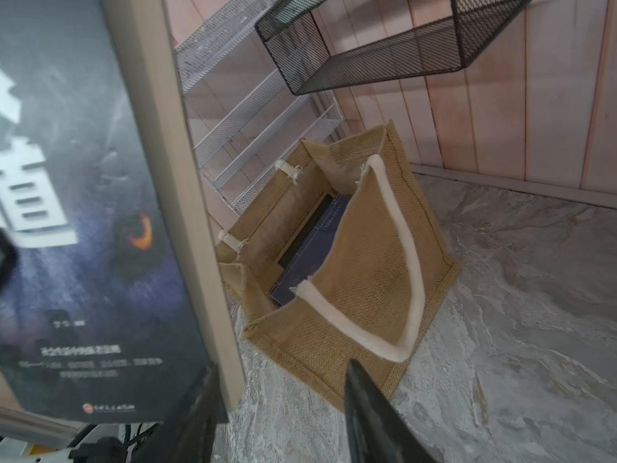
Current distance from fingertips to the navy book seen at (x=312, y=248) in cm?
27.4
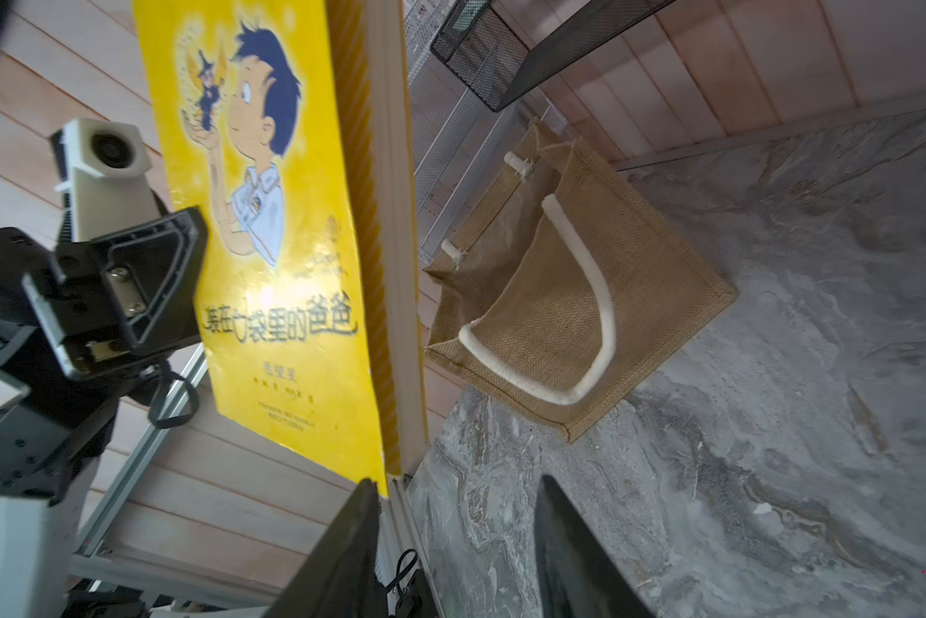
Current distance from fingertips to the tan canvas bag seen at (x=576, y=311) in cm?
30.4
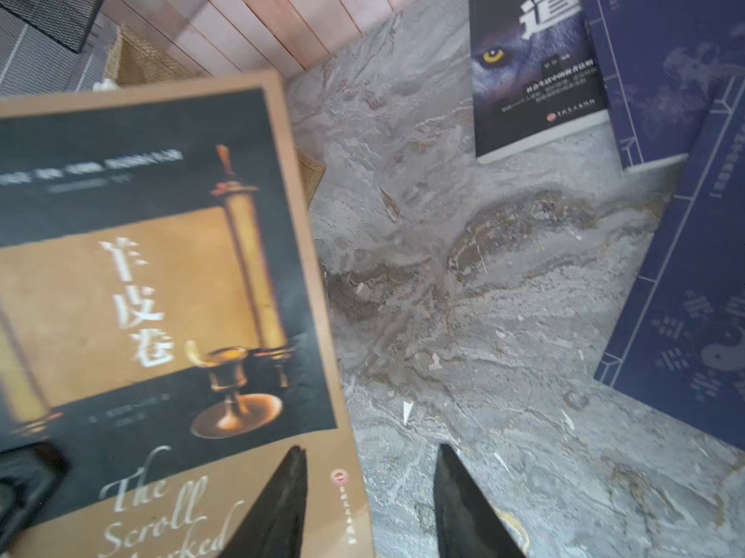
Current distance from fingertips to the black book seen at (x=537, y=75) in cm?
32.2
